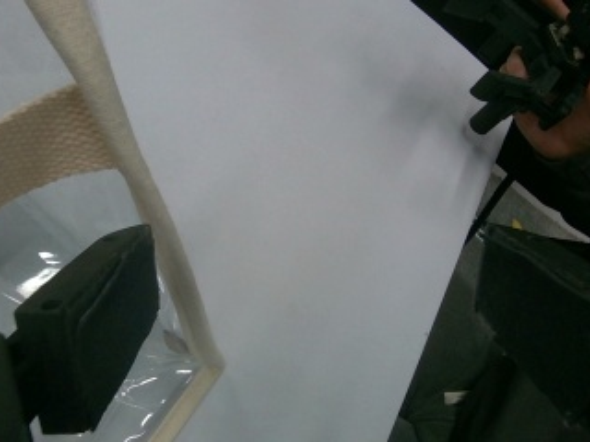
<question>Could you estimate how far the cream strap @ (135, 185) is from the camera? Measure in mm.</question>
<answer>101mm.</answer>
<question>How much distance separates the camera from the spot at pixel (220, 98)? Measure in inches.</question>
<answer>12.7in.</answer>
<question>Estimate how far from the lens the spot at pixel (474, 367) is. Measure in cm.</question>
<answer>46.7cm.</answer>
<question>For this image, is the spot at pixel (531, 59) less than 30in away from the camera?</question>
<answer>Yes.</answer>
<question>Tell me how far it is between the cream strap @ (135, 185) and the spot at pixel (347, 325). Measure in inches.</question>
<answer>8.5in.</answer>
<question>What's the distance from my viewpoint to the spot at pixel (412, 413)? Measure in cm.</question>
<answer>44.6cm.</answer>
